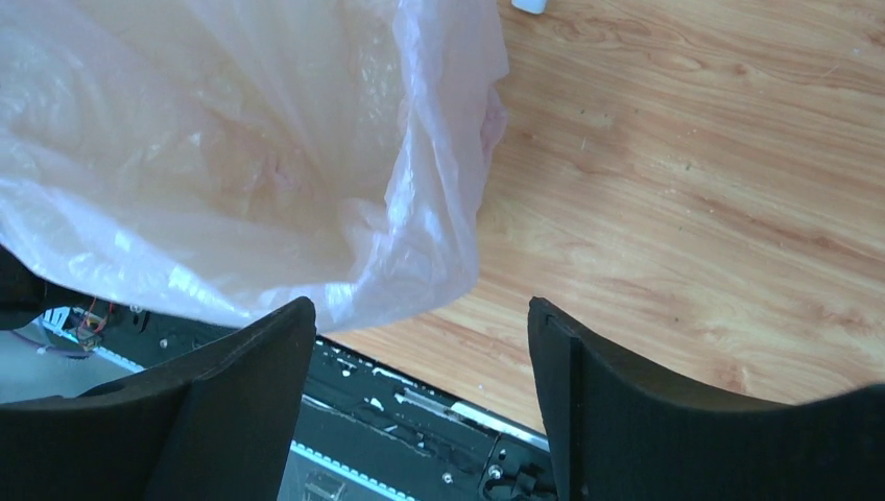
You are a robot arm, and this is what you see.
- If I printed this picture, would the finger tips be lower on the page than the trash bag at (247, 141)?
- yes
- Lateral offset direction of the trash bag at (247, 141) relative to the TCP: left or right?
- left
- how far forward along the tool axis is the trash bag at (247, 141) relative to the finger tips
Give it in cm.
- 19.6 cm
